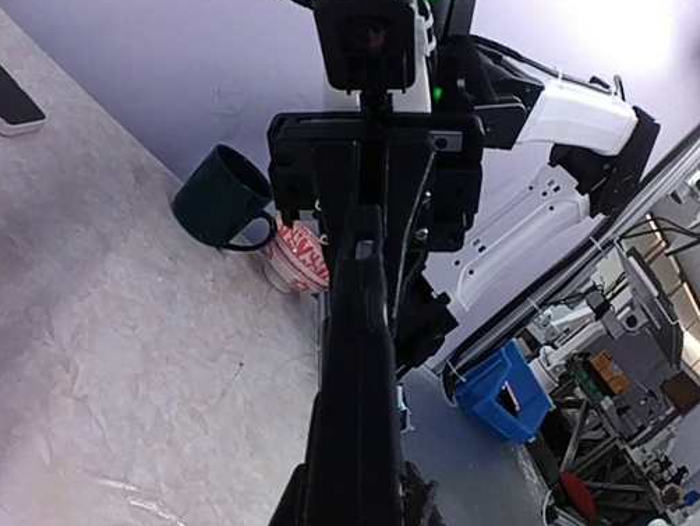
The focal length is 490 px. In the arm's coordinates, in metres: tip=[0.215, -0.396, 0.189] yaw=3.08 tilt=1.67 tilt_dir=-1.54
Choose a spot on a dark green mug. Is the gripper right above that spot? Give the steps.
Dark green mug: pixel (227, 194)
Spot straight below the gripper: below the image
Offset right in the image ≈ -0.062 m
Offset up in the image ≈ 0.427 m
Image right, in the arm's axes = (cos(yaw), sin(yaw)) = (cos(3.08), sin(3.08)) = (-0.998, 0.062)
Image up, in the arm's axes = (-sin(yaw), cos(yaw)) = (-0.062, -0.998)
Move = offset right * image right + offset up * image up = -0.062 * (-0.998, 0.062) + 0.427 * (-0.062, -0.998) = (0.035, -0.430) m
Target = tip + move = (0.215, -0.396) + (0.035, -0.430) = (0.250, -0.826) m
Length of the move = sqrt(0.035^2 + (-0.430)^2) = 0.431 m
Lined up (within 0.02 m)? 0.431 >= 0.02, so no
